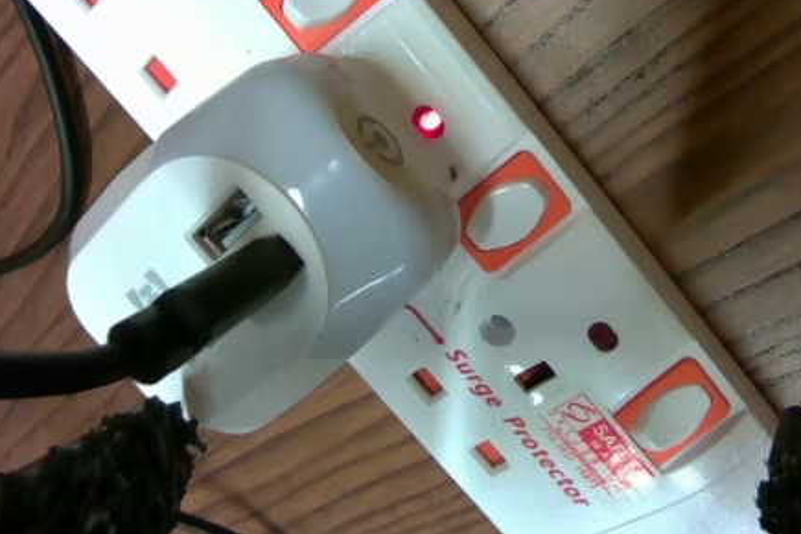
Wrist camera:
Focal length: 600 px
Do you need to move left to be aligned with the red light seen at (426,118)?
yes

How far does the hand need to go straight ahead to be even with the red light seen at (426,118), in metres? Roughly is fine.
0.04 m

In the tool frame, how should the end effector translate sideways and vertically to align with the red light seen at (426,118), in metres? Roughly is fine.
0.01 m to the left; 0.04 m up

